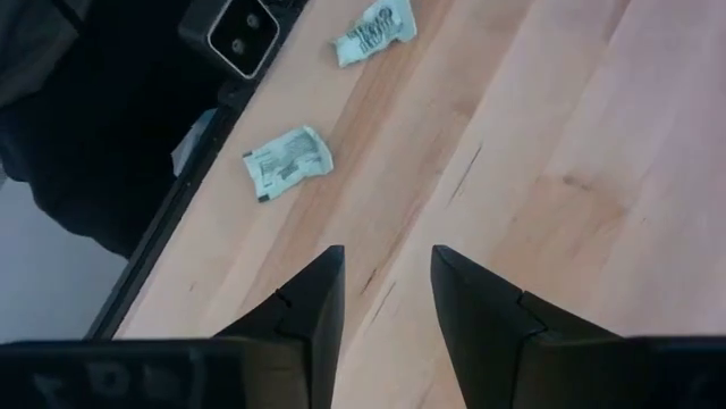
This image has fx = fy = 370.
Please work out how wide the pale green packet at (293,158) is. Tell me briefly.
roughly 3.1 cm
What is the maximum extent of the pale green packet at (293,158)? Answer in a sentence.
It measures roughly 4.9 cm.
